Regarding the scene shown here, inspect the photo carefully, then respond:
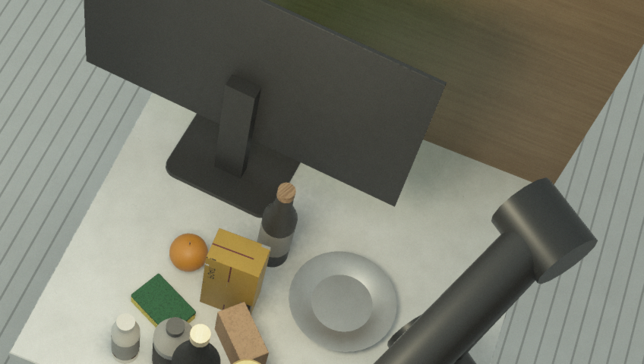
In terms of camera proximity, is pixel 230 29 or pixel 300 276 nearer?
pixel 230 29

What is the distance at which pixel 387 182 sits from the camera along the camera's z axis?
2076mm

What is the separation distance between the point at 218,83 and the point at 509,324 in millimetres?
1208

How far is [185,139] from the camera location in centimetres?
225.4

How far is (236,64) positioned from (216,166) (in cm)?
29.7

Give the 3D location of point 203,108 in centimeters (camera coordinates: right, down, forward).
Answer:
(-21.2, -13.1, 214.3)

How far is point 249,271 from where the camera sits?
1951mm

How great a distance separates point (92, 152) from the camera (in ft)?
9.874

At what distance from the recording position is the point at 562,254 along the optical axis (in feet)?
5.493

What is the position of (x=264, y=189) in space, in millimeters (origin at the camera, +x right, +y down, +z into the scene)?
(-106, 13, 2225)

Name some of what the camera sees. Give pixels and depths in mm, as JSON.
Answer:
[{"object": "box", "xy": [240, 334], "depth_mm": 2005}, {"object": "monitor", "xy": [266, 95], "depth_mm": 2022}]

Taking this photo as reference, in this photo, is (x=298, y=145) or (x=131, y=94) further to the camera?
(x=131, y=94)

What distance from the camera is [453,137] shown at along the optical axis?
7.556 feet

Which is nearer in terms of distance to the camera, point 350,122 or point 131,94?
point 350,122

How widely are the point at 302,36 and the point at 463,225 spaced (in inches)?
23.27

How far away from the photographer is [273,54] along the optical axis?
192.4 cm

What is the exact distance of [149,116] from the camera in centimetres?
227.9

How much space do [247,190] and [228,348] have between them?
0.326 metres
